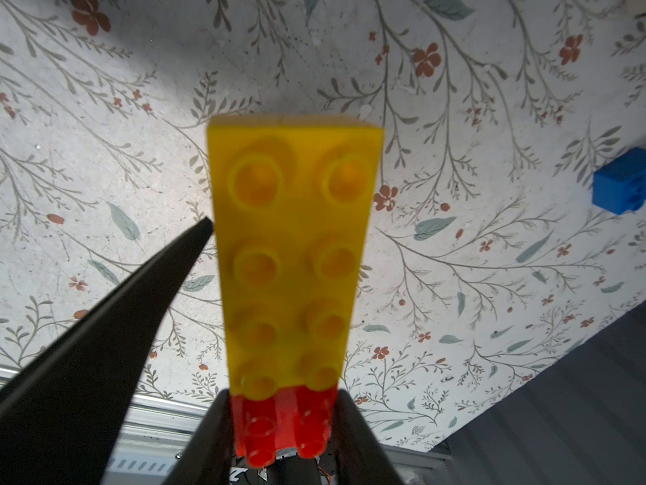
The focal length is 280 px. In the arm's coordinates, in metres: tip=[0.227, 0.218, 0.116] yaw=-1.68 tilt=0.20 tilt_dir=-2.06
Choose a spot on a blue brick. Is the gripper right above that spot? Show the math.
Blue brick: pixel (616, 192)
Going straight down, the gripper lands at: (287, 405)
Error right in the picture ≈ 0.264 m
Error up in the picture ≈ 0.017 m
Picture right, in the arm's axes = (cos(yaw), sin(yaw)) = (cos(-1.68), sin(-1.68)) = (-0.109, -0.994)
Picture up, in the arm's axes = (-sin(yaw), cos(yaw)) = (0.994, -0.109)
Move = error right * picture right + error up * picture up = 0.264 * (-0.109, -0.994) + 0.017 * (0.994, -0.109) = (-0.012, -0.264) m
Target = tip + move = (0.227, 0.218) + (-0.012, -0.264) = (0.215, -0.046) m
Distance to move = sqrt((-0.012)^2 + (-0.264)^2) = 0.264 m
Lined up (within 0.02 m)? 0.264 >= 0.02, so no
